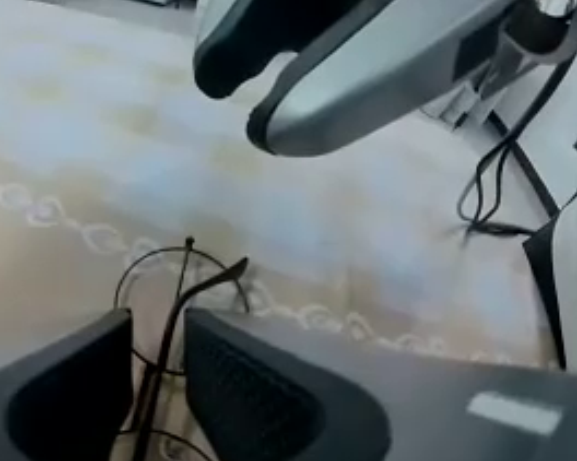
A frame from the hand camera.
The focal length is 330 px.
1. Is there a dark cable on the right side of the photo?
Yes, a dark cable lies on the right side.
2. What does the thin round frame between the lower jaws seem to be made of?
Thin dark metal, it seems.
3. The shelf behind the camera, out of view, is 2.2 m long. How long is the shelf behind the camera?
2.2 m
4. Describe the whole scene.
A pair of thin-framed glasses is between the dark gripper jaws at the bottom of the view, above a pale surface with a chain-like pattern. Another grey and black gripper reaches in from the top, and a dark cable lies at the right.
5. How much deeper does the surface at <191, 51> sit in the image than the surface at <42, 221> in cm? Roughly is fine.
15 centimetres
